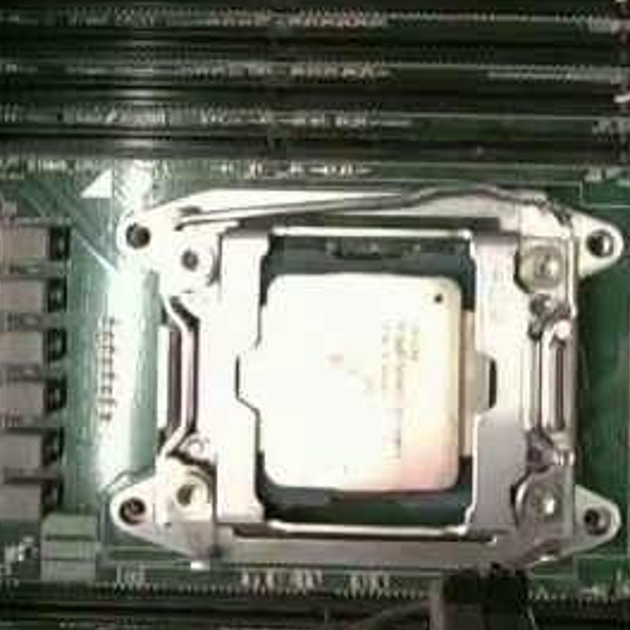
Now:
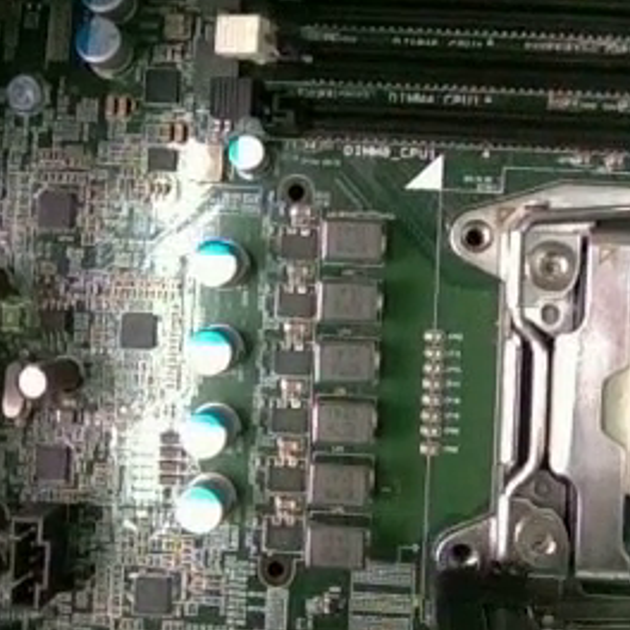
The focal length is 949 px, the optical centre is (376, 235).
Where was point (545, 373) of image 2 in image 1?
[192, 351]
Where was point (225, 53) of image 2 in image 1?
out of view
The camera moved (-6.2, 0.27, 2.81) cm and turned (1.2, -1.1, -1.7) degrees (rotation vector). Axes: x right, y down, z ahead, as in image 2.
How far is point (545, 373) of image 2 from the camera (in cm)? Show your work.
Match in image 1: (192, 351)
Lens distortion: small
Corrected for the turn = (192, 351) rotated by (-1.2, 1.1, 1.7) degrees = (207, 366)
Disparity in x = 207 - 545 = -338 px
Pixels from centre = 207 - 376 = -169 px
Depth = (focal length * move right - pixels from centre * move ahead) / disparity = (949 * (-6.2) - (-169) * 2.81) / (-338) = (-5883.8 - (-474.89)) / (-338) = -5408.91 / (-338) = 16.0 cm
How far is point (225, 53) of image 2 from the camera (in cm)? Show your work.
Match in image 1: out of view, so can't triangulate
Depth by eye: about 15.3 cm
